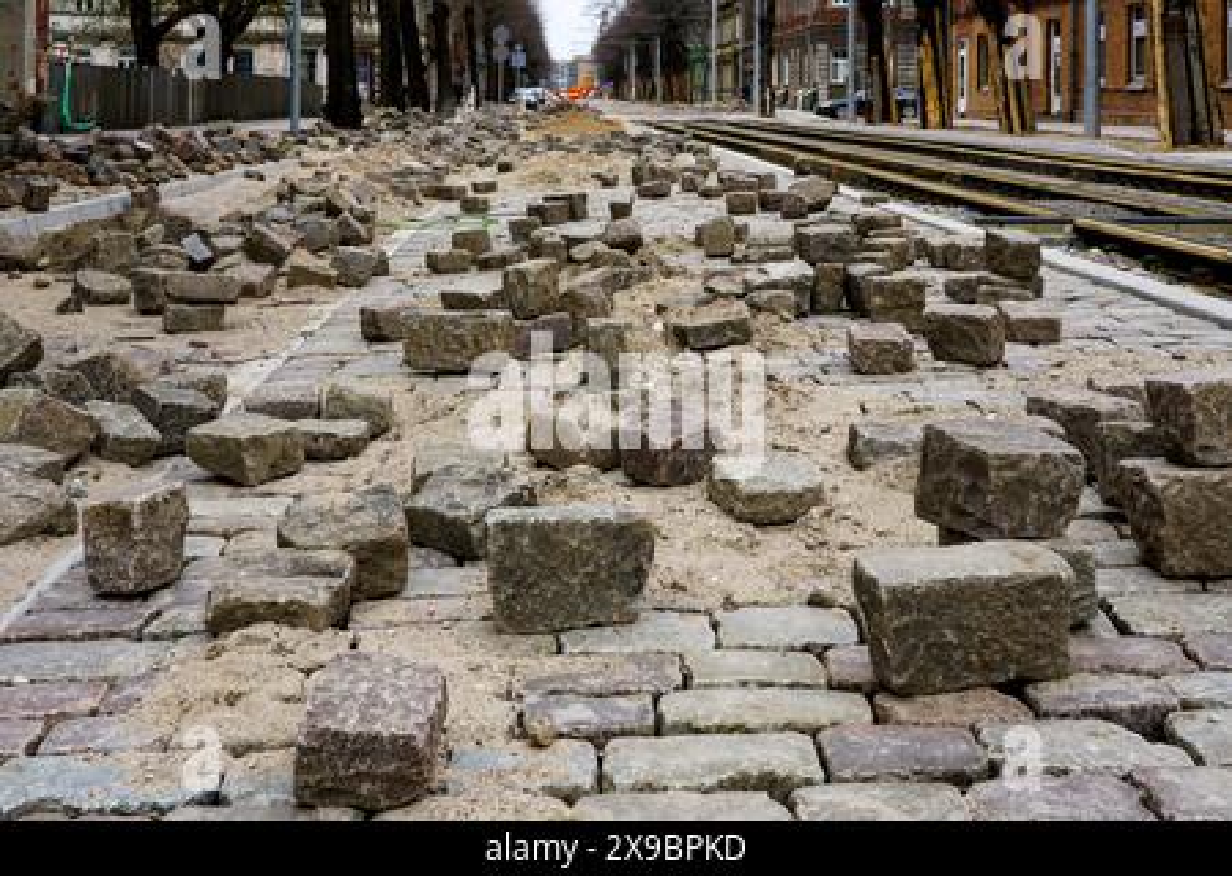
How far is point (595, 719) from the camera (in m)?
3.455
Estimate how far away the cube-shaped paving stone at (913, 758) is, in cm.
322.4
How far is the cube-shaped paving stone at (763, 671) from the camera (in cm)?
375.6
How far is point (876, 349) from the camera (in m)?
7.387
